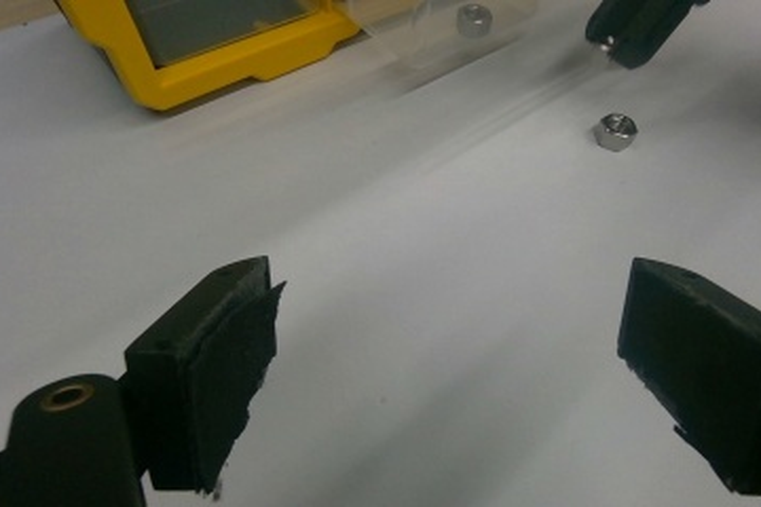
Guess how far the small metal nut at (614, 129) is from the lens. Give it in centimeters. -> around 28.5 cm
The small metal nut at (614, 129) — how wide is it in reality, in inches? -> around 1.0 in
